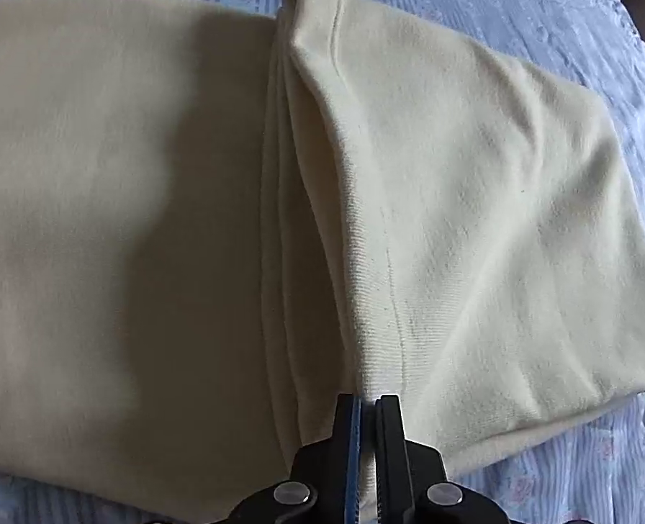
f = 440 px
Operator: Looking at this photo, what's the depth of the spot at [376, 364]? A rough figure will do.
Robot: 13 cm
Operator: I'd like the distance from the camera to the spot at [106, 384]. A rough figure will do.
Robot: 14 cm
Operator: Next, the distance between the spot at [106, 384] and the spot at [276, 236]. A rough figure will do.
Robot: 9 cm
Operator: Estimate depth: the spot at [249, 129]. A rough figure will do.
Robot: 19 cm
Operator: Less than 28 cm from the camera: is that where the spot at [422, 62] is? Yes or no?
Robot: yes
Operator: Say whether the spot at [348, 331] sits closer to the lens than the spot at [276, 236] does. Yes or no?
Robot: yes
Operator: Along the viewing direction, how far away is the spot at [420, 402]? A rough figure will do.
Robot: 17 cm
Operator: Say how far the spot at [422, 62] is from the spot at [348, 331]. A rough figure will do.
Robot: 17 cm
